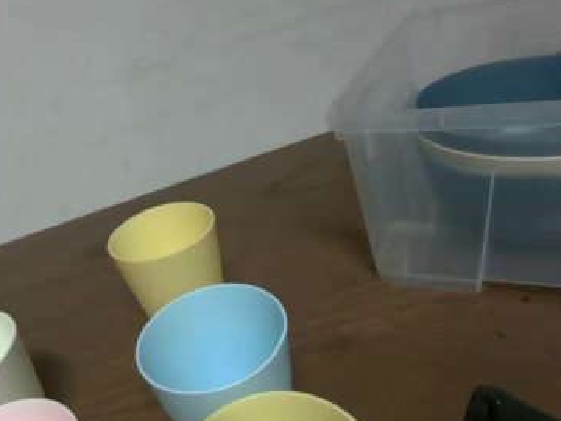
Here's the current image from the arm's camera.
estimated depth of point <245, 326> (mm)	286
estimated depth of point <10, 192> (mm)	554
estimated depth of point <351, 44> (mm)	632
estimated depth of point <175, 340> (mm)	272
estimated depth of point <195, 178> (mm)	626
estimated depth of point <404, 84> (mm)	455
